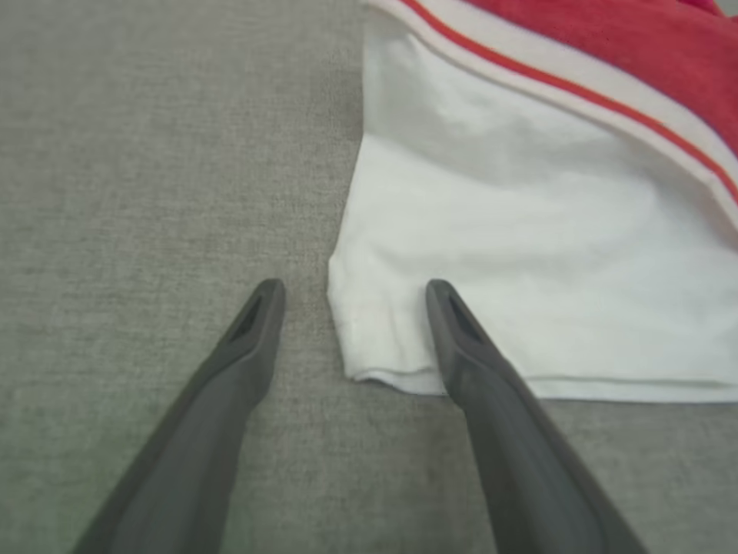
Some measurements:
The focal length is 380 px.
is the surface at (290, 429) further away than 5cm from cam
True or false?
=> true
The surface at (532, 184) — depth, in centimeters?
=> 12.4
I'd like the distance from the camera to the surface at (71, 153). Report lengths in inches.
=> 4.7
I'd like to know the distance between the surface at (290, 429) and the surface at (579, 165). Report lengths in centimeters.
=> 11.5
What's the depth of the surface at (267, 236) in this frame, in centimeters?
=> 11.1
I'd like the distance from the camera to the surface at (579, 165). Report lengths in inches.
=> 4.7
